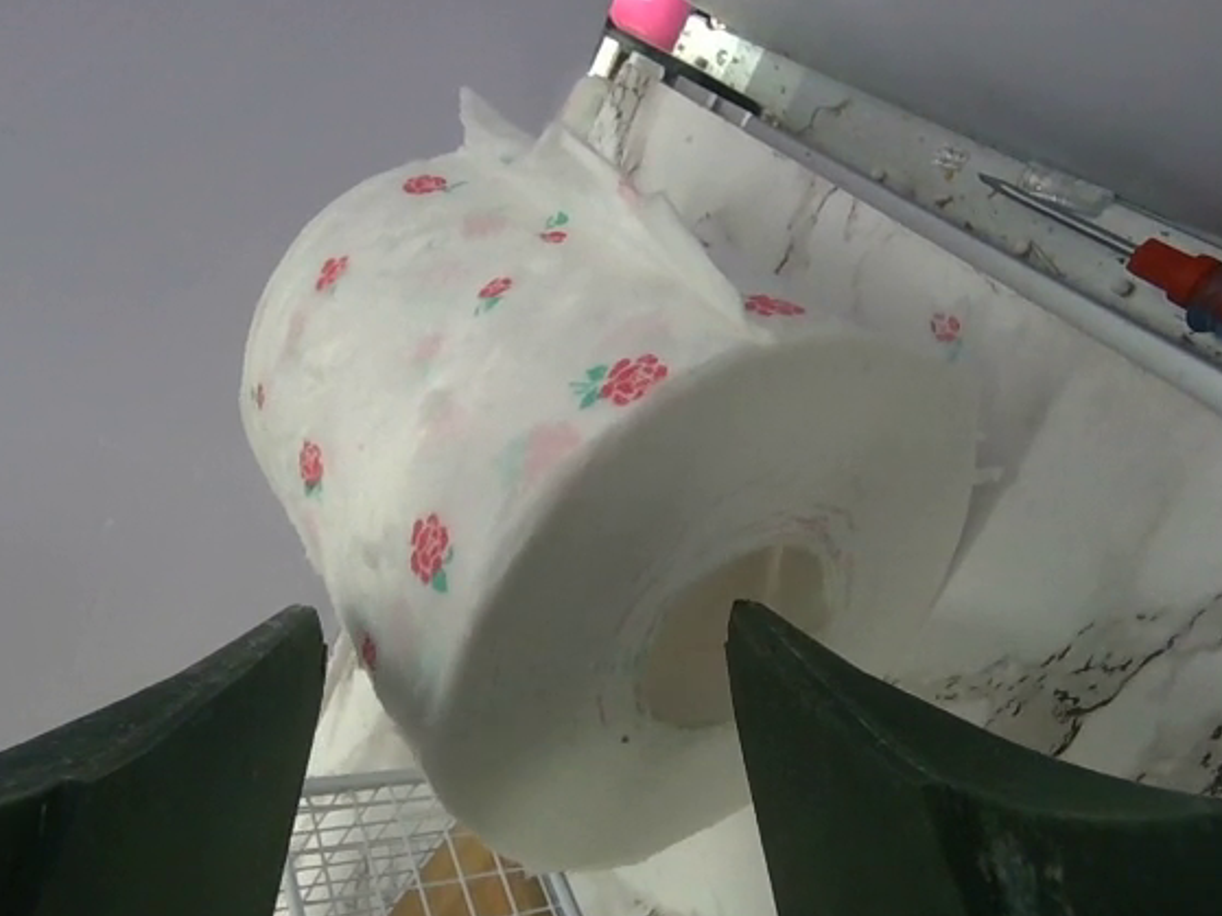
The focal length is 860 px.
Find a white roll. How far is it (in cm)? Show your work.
Location: (538, 442)
Endpoints: (413, 746), (710, 264)
Apparent size = sqrt((710 - 413)**2 + (746 - 264)**2) = 566 px
Actual size ~ 7.6 cm
Distance = focal length * actual size / apparent size = 860 * 7.6 / 566 = 11.5 cm
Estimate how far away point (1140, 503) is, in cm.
14.5
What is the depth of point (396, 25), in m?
0.272
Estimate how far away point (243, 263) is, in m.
0.295
